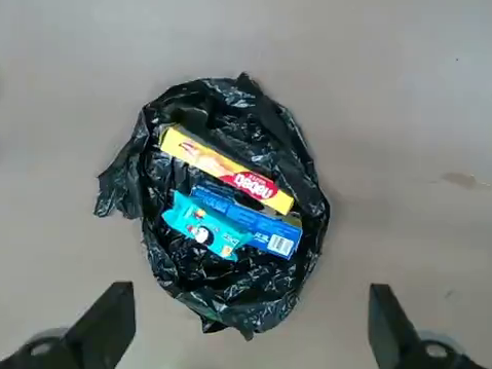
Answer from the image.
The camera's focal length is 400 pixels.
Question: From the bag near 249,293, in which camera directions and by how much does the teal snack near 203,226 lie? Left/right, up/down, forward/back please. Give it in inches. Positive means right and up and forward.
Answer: [-2.4, 4.5, -2.1]

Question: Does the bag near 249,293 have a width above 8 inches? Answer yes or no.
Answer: yes

